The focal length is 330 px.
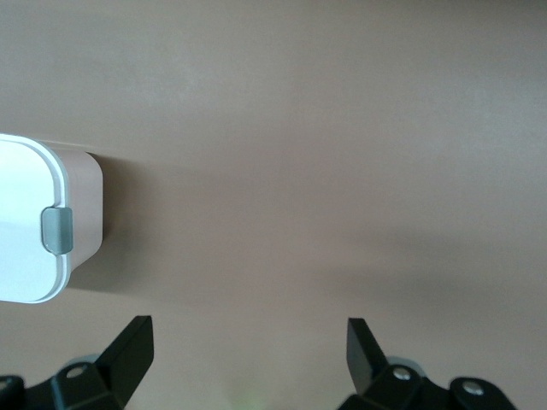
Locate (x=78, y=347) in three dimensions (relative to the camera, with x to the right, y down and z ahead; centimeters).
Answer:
(-39.5, 28.2, 65.5)

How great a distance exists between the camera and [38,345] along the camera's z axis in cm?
65.8

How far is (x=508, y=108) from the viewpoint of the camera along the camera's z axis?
52.5 centimetres

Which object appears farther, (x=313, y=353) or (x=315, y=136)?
(x=313, y=353)

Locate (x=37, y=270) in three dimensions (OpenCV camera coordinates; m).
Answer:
(-0.332, 0.089, 0.456)

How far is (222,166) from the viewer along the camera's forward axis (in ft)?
1.86

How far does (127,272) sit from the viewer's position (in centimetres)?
61.7

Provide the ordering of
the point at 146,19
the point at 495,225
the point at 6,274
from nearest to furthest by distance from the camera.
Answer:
the point at 6,274 < the point at 146,19 < the point at 495,225

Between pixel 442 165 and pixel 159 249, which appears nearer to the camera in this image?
pixel 442 165

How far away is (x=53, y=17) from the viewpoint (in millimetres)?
535

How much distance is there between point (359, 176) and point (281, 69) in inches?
8.54

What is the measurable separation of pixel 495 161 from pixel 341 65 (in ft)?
0.98

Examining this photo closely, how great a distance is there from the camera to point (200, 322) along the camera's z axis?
630 millimetres

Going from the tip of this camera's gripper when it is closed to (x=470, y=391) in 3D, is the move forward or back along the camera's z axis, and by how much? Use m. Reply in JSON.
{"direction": "back", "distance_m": 0.069}

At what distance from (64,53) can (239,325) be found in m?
0.56

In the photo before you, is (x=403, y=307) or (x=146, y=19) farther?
(x=403, y=307)

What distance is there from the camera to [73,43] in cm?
54.1

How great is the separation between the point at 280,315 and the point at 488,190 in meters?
0.42

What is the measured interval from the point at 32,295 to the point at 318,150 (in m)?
0.48

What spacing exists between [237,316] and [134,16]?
1.788 ft

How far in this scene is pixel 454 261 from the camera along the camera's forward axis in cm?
57.9

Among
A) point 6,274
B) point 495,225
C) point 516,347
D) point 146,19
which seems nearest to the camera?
point 6,274

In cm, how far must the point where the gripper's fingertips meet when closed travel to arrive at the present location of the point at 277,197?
41.7

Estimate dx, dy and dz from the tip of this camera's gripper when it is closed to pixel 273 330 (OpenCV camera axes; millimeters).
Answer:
(6, 175, 461)

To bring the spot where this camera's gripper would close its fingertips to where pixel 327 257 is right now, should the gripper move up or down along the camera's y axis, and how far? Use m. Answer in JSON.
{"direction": "down", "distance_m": 0.032}

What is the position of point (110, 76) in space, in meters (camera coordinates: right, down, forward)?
(-0.275, -0.217, 0.548)

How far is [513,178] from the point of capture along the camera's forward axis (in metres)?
0.55
